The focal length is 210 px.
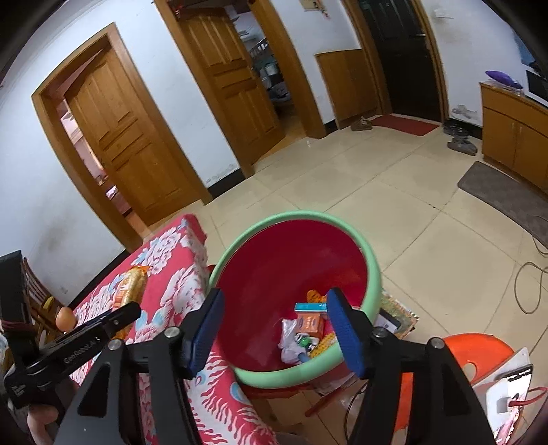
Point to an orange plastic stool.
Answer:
[480, 353]

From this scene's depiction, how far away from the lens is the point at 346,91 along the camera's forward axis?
1769 millimetres

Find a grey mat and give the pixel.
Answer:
(497, 188)

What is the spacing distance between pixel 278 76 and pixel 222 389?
449.6 cm

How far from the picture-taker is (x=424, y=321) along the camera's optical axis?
536 millimetres

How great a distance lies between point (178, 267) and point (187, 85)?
1644 millimetres

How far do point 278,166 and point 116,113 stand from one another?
1677 millimetres

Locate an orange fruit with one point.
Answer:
(65, 318)

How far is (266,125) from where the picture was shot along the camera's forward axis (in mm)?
2171

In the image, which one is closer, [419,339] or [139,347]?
[139,347]

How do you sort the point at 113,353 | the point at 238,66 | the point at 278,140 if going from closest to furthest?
the point at 113,353, the point at 238,66, the point at 278,140

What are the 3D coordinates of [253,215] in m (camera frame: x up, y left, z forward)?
(0.149, 0.147, 1.397)

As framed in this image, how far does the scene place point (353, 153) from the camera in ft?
5.00

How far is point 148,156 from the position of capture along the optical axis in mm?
1607

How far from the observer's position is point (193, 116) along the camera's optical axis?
1.40 m

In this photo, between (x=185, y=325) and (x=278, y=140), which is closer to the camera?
(x=185, y=325)

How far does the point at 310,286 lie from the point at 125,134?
81.15 inches

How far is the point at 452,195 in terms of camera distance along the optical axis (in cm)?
83.2

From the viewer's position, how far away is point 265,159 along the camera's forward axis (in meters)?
2.07

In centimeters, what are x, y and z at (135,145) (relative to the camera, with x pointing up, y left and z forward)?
(86.2, 130.9, 150.7)

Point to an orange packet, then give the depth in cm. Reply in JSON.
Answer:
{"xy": [315, 294], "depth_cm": 43.0}
